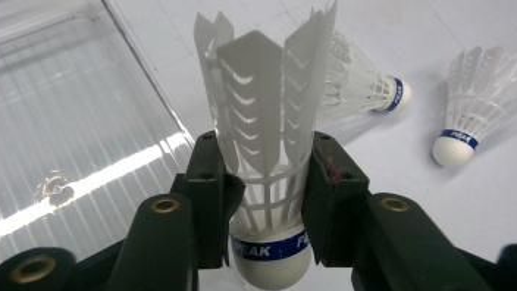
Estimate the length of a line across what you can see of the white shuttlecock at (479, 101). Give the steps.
Physical size ≈ 5.3 cm
Edges: (451, 68), (500, 125)
Size in pixels = sqrt((500 - 451)^2 + (125 - 68)^2) = 75 px
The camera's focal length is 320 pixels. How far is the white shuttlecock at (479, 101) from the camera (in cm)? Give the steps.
Distance = focal length * physical size / size in pixels = 320 * 5.3 / 75 = 22.6 cm
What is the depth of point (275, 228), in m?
0.09
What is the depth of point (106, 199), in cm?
20.8
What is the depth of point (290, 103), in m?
0.08
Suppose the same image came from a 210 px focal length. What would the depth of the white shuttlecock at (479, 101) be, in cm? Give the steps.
Distance = focal length * physical size / size in pixels = 210 * 5.3 / 75 = 14.8 cm
